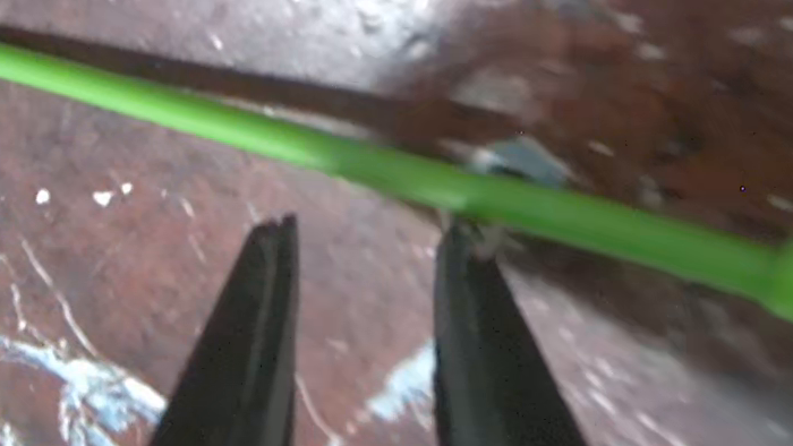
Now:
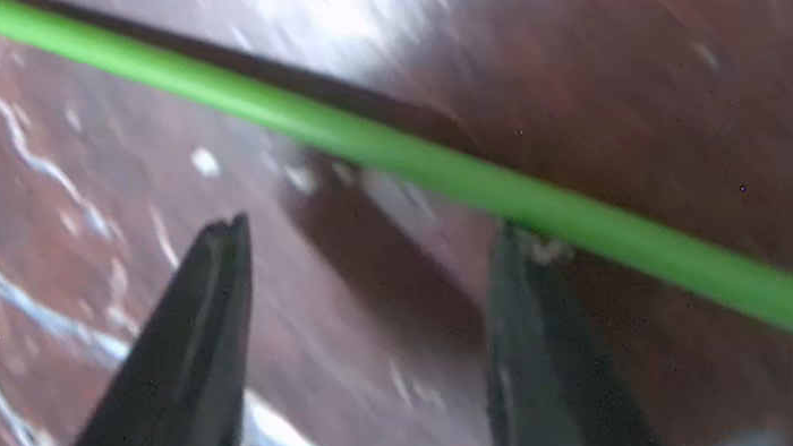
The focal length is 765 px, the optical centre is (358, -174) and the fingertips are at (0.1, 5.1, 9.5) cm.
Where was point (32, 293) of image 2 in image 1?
out of view
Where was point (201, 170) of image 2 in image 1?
[41, 203]
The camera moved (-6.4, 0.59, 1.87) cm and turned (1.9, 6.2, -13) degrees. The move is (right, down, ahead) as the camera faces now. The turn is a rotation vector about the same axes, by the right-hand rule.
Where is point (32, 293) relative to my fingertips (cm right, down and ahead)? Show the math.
In image 1: out of view, so can't triangulate
Depth by eye ~ 12.8 cm
Right of the camera ~ -5.5 cm
Down from the camera ~ 7.3 cm
Offset = (right, down, depth) - fingertips = (-5.5, 7.3, 12.8) - (0.1, 5.1, 9.5) = (-5.6, 2.2, 3.3) cm
Would the fingertips close on that exact spot? no
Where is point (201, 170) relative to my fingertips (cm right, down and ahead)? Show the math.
In image 1: (41, 203)
Lens distortion: small
With the camera's turn undone = (41, 203) rotated by (-1.9, -6.2, 13) degrees = (-154, 161)
Shift in x = -154 - 201 = -355 px
Pixels from centre = -154 - 358 = -512 px
Depth = (focal length * move right - pixels from centre * move ahead) / shift = (765 * (-6.4) - (-512) * 1.87) / (-355) = (-4896 - (-957.44)) / (-355) = -3938.56 / (-355) = 11.1 cm
Right of the camera ~ -2.3 cm
Down from the camera ~ 4.7 cm
Offset = (right, down, depth) - fingertips = (-2.3, 4.7, 11.1) - (0.1, 5.1, 9.5) = (-2.4, -0.4, 1.6) cm
Would the fingertips close on that exact spot? no
